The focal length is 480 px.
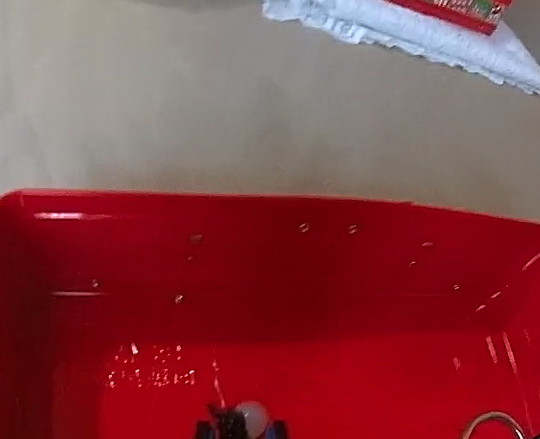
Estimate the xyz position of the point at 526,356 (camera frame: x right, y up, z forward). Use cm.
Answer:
(13.8, -6.6, 22.0)

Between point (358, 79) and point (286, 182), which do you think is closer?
point (286, 182)

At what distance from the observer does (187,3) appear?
38.8 cm

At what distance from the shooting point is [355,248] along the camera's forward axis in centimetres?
19.8

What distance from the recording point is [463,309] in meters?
0.241

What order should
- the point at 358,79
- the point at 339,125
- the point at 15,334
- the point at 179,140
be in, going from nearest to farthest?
the point at 15,334
the point at 179,140
the point at 339,125
the point at 358,79

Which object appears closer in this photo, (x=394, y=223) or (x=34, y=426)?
(x=34, y=426)

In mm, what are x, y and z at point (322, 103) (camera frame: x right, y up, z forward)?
(38, 84, 334)

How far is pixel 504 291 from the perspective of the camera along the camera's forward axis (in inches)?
9.21

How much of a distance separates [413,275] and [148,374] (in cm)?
12.9

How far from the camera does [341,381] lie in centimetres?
20.1

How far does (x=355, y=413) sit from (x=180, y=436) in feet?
0.250

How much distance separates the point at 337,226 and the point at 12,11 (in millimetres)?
332

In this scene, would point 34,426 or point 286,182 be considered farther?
point 286,182

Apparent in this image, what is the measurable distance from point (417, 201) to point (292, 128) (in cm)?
9.1

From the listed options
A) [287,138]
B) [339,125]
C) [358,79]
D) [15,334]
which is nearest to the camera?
[15,334]

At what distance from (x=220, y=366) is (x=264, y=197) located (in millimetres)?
75

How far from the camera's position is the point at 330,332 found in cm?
21.4

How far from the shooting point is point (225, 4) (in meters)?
0.403

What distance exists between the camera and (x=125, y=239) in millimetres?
169

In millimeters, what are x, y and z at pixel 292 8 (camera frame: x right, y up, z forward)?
(23, 199, 418)

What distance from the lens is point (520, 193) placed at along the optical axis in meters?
0.342
